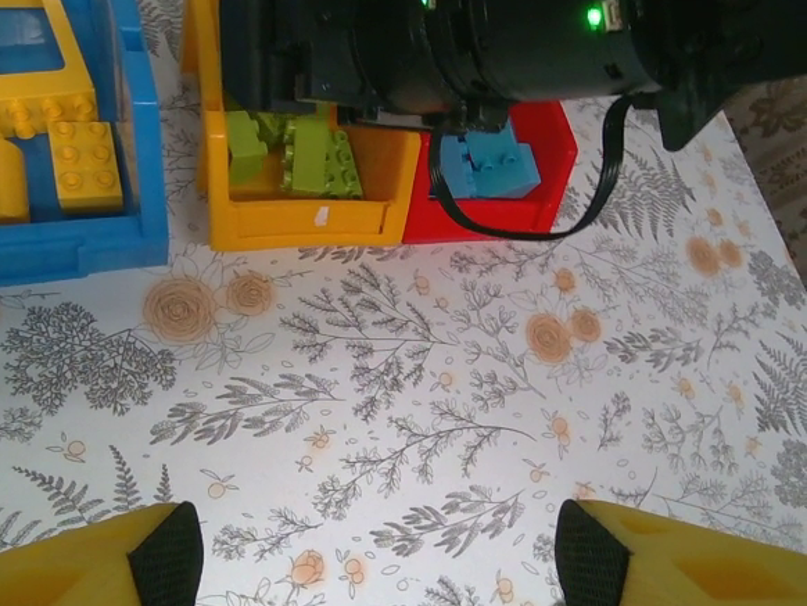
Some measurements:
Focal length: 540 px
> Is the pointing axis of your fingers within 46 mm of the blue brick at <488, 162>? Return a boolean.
false
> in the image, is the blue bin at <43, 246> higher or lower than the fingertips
higher
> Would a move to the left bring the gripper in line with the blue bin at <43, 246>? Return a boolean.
true
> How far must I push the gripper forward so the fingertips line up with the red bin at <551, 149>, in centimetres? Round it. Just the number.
32
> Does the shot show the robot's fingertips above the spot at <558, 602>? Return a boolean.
true
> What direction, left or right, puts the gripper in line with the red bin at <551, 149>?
right
